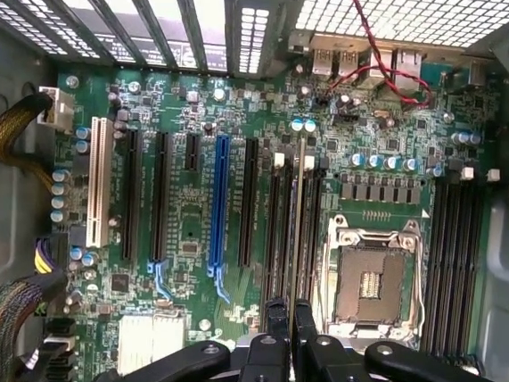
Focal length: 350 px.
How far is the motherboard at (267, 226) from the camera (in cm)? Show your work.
Actual size ≈ 27.4 cm
Opposite edges: (53, 228), (433, 225)
Apparent size = √((433 - 53)² + (228 - 225)²) = 380 px
Depth = focal length · actual size / apparent size = 350 · 27.4 / 380 = 25.2 cm
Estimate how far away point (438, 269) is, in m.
0.264
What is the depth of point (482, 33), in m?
0.199
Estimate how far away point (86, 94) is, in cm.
23.8
